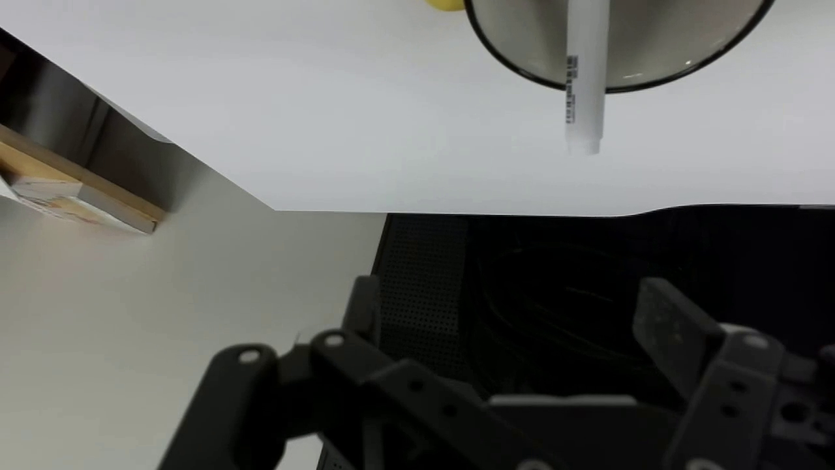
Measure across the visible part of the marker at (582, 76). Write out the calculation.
Actual span ≈ 1.4 cm
Edge pixels: (567, 76), (605, 78)
Span in pixels = √((605 − 567)² + (78 − 76)²) = 38 px
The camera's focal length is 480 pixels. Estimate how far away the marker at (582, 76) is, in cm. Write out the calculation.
Depth = focal length × actual span / span in pixels = 480 × 1.4 / 38 = 17.7 cm
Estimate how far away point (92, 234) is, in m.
1.271
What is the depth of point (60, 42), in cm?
41.4
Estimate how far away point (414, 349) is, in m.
0.841
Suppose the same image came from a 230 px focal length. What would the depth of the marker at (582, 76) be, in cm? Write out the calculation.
Depth = focal length × actual span / span in pixels = 230 × 1.4 / 38 = 8.5 cm
